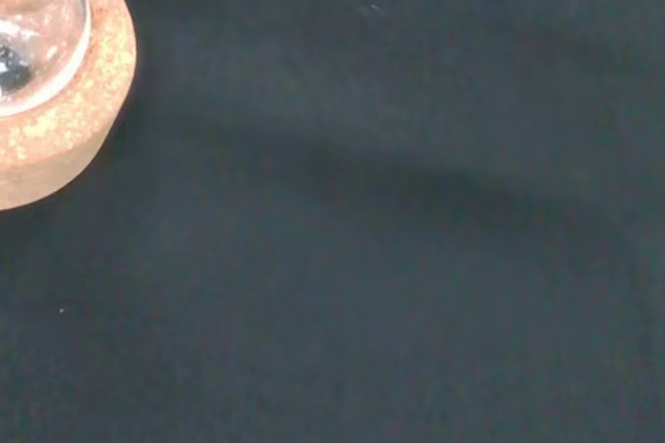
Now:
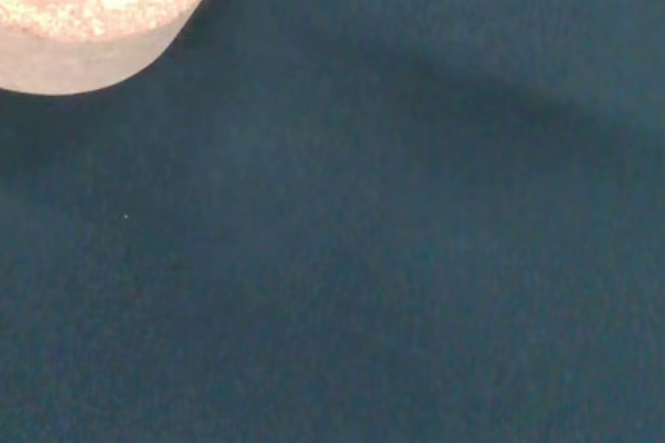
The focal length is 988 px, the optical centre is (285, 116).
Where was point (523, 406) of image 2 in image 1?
out of view
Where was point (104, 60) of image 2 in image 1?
[32, 179]
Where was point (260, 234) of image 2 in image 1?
[183, 315]
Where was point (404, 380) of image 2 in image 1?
[319, 432]
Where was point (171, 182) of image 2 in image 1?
[101, 277]
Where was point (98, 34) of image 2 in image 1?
[21, 159]
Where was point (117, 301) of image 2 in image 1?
[57, 385]
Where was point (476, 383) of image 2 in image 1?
[384, 430]
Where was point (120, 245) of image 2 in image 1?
[58, 336]
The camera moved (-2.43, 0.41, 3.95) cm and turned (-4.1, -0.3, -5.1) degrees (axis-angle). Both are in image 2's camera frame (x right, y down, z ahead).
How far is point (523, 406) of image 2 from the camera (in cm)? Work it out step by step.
Match in image 1: out of view, so can't triangulate
Depth ≈ 24.5 cm
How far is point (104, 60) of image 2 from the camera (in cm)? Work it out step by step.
Match in image 1: (32, 179)
Lens distortion: small
Corrected for the turn = (32, 179) rotated by (4.1, 0.3, 5.1) degrees = (36, 86)
Parallax in x = 36 - 104 = -68 px
Pixels from centre = 36 - 285 = -249 px
Depth = (focal length × move right - pixels from centre × move ahead) / parallax = (988 × (-2.43) - (-249) × 3.95) / (-68) = (-2400.84 - (-983.55)) / (-68) = -1417.29 / (-68) = 20.8 cm
